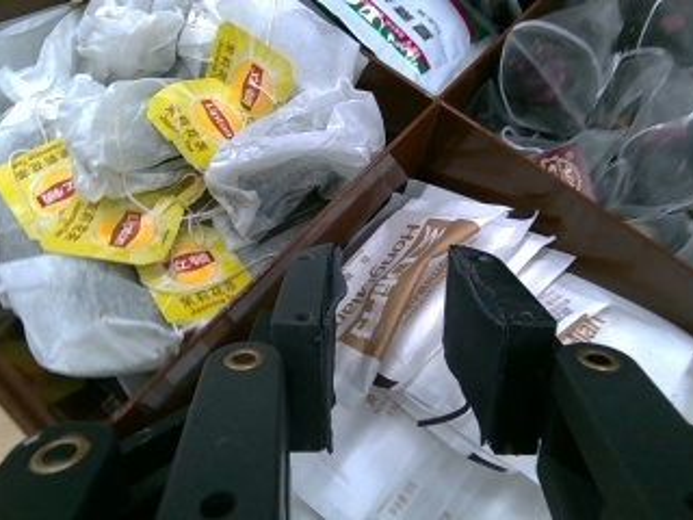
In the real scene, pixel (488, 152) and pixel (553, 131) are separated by three centimetres, point to point.
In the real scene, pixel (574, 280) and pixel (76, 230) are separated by fourteen centimetres, point to point.
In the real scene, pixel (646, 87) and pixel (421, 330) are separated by twelve centimetres, point to point.
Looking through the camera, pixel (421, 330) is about twelve centimetres away.
